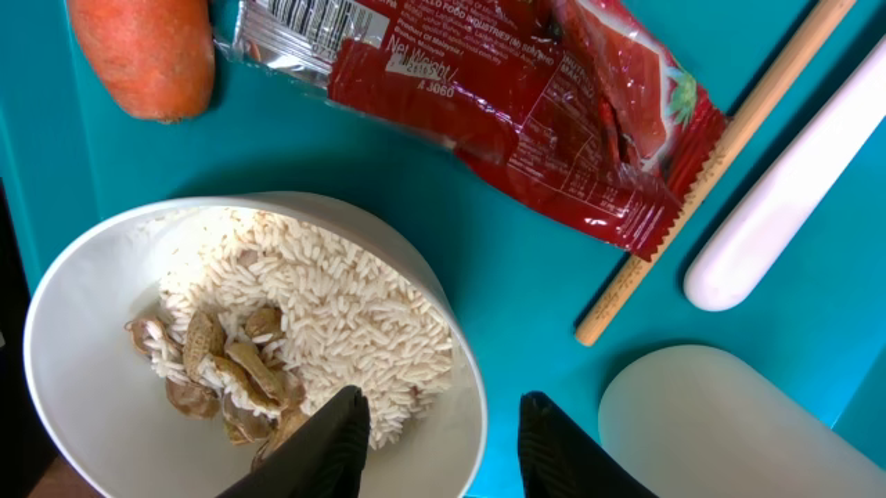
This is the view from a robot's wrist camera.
Distance from the fingertips to the carrot: 10.6 cm.
In the gripper's forward direction, the gap from the tips to the teal tray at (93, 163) measures 6.7 cm.
The vertical component of the teal tray's offset from the gripper axis, in the wrist image, is 3.5 cm up.
In this image, the teal tray sits on the gripper's left.
